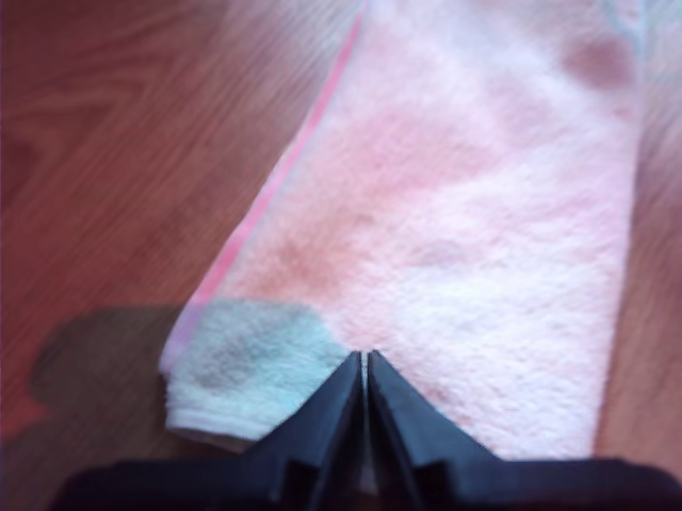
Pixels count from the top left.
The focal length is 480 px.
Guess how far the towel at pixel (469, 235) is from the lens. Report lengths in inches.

6.1

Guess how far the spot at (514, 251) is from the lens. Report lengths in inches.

6.0

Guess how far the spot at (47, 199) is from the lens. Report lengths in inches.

6.4

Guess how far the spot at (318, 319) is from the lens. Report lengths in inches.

5.4

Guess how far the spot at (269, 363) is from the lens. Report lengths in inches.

5.1

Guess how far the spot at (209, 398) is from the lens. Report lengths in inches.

4.8

